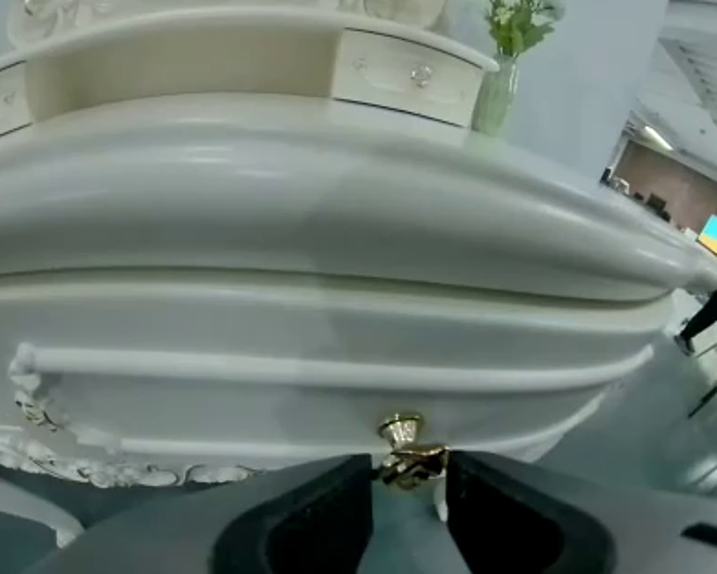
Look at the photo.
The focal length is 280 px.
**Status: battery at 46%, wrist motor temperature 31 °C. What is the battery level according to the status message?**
46%

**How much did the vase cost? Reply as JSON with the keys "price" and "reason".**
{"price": null, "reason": "The photo doesn't show what the vase cost."}

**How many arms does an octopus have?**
Eight

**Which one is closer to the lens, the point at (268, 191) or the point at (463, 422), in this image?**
point at (268, 191)

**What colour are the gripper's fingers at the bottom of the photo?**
Black

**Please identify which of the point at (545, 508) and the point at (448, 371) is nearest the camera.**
point at (545, 508)

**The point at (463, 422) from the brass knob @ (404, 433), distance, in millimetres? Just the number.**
25

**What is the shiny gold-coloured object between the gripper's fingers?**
It is an ornate drawer knob.

